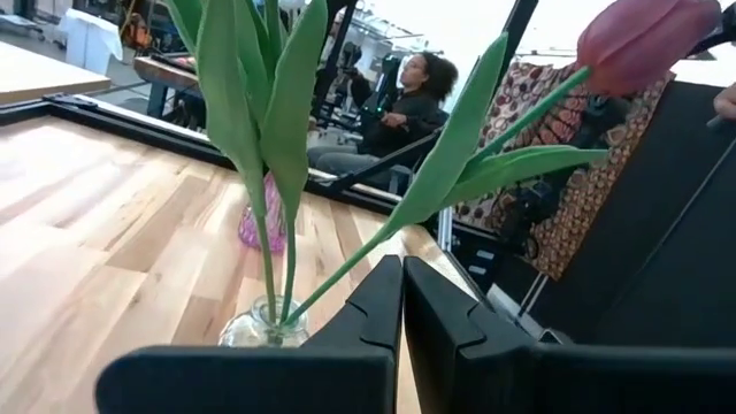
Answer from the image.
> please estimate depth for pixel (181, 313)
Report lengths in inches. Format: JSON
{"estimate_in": 13.5}
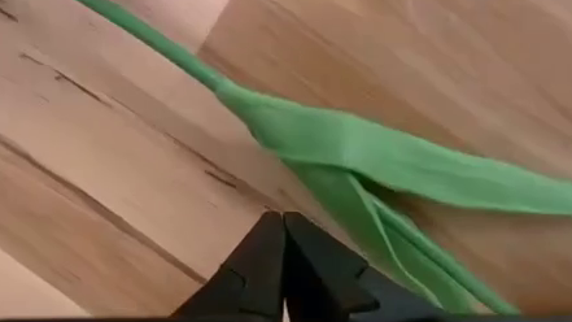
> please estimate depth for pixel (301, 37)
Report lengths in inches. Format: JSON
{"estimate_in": 4.8}
